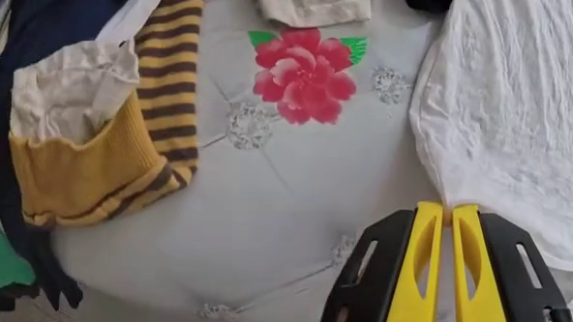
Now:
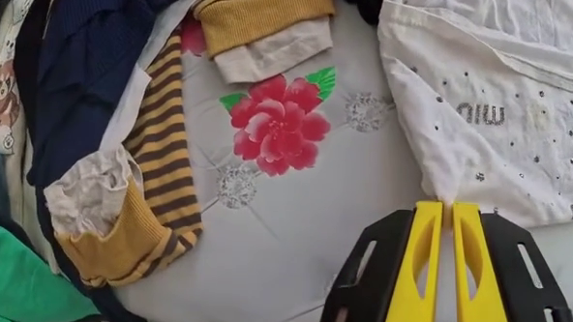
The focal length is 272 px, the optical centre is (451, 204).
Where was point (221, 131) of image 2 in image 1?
[240, 66]
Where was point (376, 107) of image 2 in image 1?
[398, 84]
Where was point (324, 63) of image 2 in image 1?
[359, 31]
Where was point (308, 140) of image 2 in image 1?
[333, 97]
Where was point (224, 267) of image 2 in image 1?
[215, 217]
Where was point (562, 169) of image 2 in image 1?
[529, 168]
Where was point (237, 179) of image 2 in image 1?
[252, 119]
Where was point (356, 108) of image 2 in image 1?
[381, 80]
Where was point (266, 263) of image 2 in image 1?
[269, 217]
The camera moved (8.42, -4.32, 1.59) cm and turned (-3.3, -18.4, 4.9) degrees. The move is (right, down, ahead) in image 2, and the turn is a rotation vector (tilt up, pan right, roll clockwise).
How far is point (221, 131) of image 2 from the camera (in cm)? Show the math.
Match in image 1: (240, 66)
Lens distortion: too large to triangulate
Estimated depth ≈ 17.9 cm
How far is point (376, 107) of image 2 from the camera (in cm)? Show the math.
Match in image 1: (398, 84)
Lens distortion: too large to triangulate
Estimated depth ≈ 22.9 cm
